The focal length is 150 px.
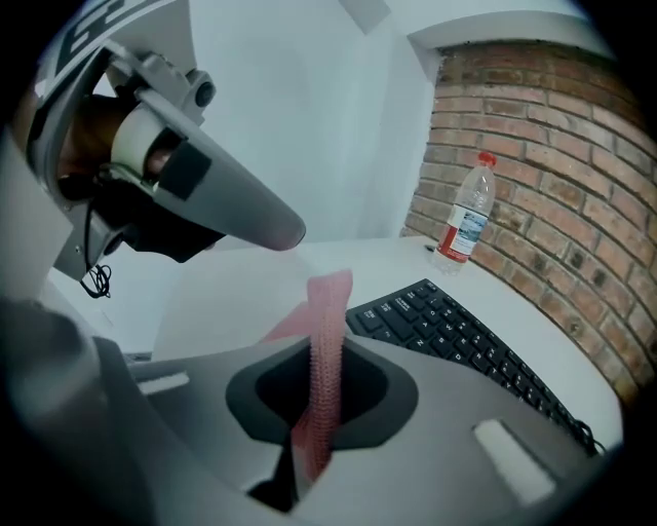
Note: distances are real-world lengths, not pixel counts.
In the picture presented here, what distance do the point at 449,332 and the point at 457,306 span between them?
0.05 m

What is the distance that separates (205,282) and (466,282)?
0.42m

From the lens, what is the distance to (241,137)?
0.903ft

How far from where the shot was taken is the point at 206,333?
0.343ft

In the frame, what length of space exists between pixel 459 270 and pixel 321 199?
14.31 inches

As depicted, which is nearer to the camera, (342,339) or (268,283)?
(342,339)

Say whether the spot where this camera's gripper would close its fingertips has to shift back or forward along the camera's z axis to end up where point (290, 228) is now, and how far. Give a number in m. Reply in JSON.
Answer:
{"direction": "back", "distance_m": 0.025}

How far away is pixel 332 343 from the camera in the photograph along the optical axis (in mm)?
77

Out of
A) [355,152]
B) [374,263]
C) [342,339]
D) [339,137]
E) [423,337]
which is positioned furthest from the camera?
[355,152]

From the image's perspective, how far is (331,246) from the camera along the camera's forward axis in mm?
289

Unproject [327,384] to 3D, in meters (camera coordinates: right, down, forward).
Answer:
(0.000, 0.068, 0.069)

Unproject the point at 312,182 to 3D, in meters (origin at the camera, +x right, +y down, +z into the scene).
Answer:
(-0.041, -0.198, 0.385)

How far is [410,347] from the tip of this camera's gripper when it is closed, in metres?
0.07

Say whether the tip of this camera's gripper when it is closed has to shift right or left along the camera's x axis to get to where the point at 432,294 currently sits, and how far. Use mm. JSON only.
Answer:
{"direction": "right", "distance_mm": 124}

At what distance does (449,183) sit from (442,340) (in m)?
0.48

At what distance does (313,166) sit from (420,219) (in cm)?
38.3

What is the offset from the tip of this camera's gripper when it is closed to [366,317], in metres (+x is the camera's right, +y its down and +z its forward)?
(0.039, -0.003, 0.015)

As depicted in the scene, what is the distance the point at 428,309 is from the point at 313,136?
429 millimetres

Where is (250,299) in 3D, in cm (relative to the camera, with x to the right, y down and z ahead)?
(-8.0, 4.3, 14.9)

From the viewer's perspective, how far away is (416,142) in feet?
1.30

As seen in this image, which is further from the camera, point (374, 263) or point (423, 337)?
point (374, 263)

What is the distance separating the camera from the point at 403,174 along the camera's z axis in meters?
0.44

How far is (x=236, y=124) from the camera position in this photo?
0.26m

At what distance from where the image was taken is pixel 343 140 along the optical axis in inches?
13.96

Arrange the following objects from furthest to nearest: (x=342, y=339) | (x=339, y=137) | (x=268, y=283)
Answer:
(x=339, y=137) > (x=268, y=283) > (x=342, y=339)

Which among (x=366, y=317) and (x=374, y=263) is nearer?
(x=366, y=317)

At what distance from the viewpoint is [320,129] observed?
32.7 cm
